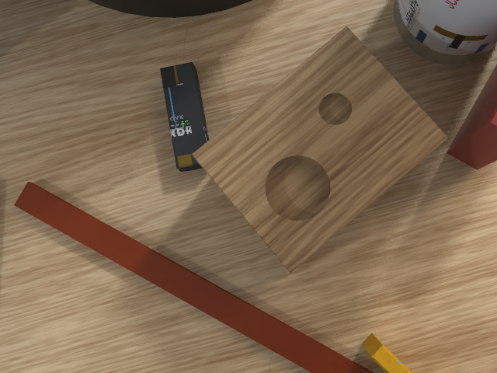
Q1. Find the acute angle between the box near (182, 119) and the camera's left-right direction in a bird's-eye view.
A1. 80°

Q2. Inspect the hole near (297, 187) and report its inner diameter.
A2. 2.9 centimetres

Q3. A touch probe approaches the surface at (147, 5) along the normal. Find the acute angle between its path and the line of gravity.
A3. 86°

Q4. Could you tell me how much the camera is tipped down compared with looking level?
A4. 81°

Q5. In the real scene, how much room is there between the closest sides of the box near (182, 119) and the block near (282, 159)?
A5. 0.4 centimetres

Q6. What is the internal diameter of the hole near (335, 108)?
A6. 1.5 centimetres

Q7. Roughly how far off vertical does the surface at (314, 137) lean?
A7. 90°

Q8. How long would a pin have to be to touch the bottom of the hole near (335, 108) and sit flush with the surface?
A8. 0.5 centimetres

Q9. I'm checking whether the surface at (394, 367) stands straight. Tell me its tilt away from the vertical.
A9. 90°

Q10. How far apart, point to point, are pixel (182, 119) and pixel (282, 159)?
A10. 8.0 centimetres

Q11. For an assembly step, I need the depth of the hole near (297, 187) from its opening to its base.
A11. 0.8 centimetres

